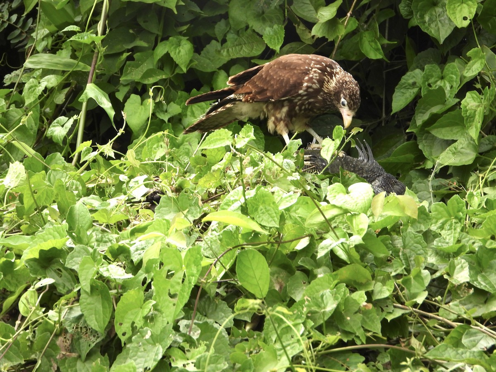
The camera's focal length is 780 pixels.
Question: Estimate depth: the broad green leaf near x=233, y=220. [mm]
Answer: 1550 mm

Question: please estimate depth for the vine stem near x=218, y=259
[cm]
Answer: 155.2 cm

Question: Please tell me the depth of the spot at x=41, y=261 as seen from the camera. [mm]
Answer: 1610 mm

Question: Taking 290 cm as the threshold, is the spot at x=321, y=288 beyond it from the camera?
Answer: No

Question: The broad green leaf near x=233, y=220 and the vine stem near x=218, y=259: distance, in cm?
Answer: 8.5 cm

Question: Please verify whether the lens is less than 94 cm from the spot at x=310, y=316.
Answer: No

